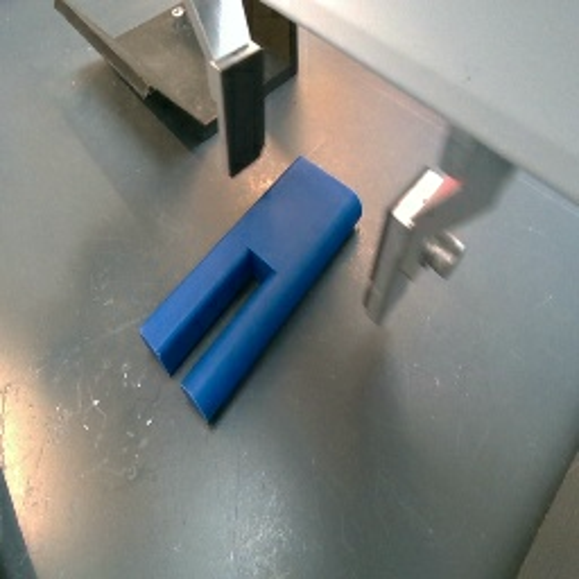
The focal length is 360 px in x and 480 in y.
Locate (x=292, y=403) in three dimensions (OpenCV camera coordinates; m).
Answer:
(0.004, 0.032, 0.137)

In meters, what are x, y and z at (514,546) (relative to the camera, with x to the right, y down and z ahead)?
(0.074, 0.061, 0.112)

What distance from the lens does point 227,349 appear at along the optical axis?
0.434 ft

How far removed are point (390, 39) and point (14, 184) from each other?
0.222 meters

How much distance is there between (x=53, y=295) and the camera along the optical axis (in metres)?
0.166

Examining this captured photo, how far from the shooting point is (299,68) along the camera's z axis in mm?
243

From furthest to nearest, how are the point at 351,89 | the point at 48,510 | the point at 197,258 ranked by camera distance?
1. the point at 351,89
2. the point at 197,258
3. the point at 48,510

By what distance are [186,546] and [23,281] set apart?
0.419 ft

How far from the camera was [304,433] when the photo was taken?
0.131 meters

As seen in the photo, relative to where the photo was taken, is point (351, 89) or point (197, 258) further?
point (351, 89)

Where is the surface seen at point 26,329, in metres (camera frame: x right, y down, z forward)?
(-0.116, 0.013, 0.158)

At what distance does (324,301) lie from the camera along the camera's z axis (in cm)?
15.7

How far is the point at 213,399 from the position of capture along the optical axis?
0.128m

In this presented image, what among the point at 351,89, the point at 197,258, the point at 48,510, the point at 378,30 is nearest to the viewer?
the point at 378,30

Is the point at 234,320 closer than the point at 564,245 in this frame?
Yes

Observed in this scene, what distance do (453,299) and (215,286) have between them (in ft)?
0.336

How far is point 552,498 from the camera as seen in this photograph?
0.117m

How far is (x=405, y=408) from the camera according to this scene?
0.438 feet

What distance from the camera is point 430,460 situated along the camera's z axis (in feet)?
0.409

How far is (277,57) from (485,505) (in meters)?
0.222

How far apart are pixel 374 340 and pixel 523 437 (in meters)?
0.058

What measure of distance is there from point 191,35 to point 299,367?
213 mm

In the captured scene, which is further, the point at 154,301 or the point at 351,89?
the point at 351,89
